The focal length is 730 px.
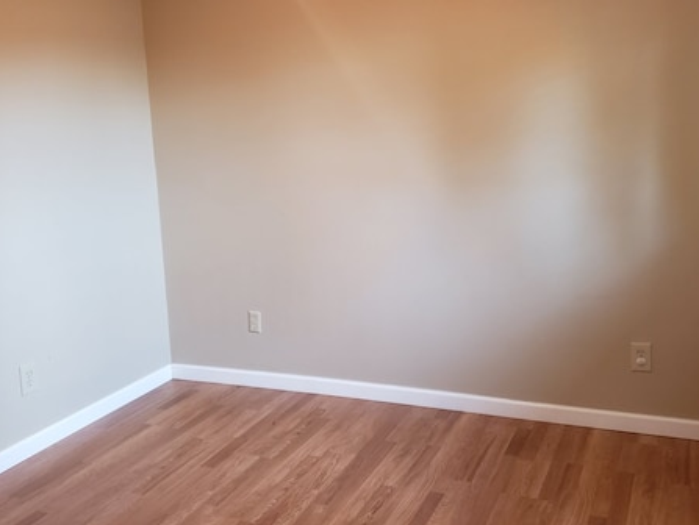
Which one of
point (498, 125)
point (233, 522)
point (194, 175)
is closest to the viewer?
point (233, 522)

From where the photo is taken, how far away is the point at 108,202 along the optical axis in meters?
3.58

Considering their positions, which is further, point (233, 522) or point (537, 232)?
point (537, 232)

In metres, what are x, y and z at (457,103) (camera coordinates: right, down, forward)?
(0.48, -0.70, 3.18)

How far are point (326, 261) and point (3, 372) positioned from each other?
1.48m

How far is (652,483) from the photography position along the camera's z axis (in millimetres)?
2739

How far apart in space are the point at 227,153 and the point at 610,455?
2260mm

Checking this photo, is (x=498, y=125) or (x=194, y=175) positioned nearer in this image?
(x=498, y=125)

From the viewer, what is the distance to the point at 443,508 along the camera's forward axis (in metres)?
2.67

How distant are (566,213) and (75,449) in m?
2.37

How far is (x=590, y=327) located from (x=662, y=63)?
1140 mm

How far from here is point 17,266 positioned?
3110mm

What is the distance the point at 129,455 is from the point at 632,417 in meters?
2.17

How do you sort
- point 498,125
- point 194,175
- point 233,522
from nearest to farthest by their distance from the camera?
point 233,522, point 498,125, point 194,175

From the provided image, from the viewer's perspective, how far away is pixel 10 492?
9.63 feet

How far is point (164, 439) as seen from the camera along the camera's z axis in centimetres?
334

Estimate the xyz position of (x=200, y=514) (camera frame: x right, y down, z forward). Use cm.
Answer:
(-54, 91, 271)

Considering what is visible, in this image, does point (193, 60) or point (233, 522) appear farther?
point (193, 60)

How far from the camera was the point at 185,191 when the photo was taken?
3843 mm

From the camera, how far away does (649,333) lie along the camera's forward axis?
3.06 metres

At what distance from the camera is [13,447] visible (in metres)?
3.16

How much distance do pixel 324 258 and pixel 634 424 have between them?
160cm

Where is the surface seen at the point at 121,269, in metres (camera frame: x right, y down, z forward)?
(-1.14, 0.03, 3.69)
